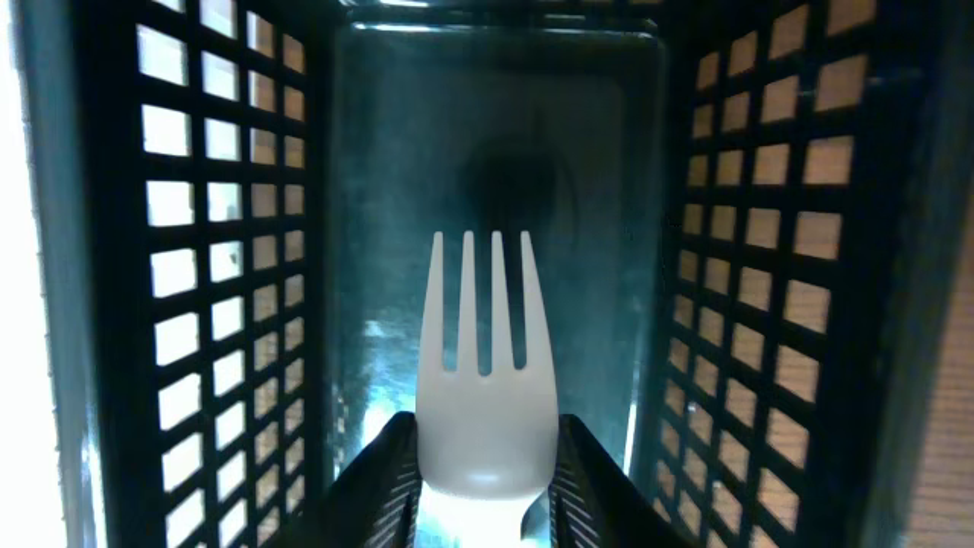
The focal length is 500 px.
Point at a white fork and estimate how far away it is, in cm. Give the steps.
Pixel: (484, 416)
Edges: (417, 388), (554, 388)
Size in pixels = 554 - 417 = 137 px
Real size ≈ 2.6 cm
Distance from the camera = focal length * real size / size in pixels = 500 * 2.6 / 137 = 9.5 cm
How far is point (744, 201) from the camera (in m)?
0.109
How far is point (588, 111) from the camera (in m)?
0.146
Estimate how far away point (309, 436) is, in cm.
15.1
